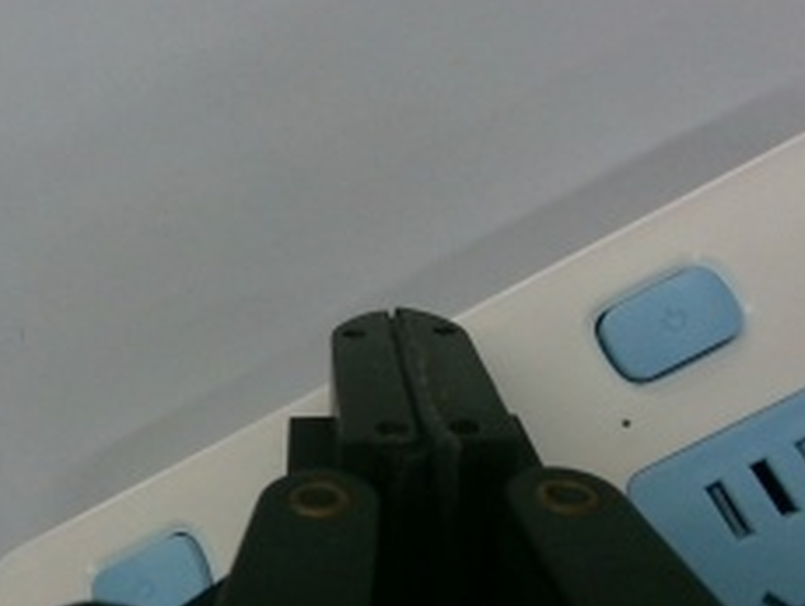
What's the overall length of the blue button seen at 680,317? 1.8 cm
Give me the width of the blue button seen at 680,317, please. 1.1 cm
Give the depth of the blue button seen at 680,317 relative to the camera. 10.4 cm
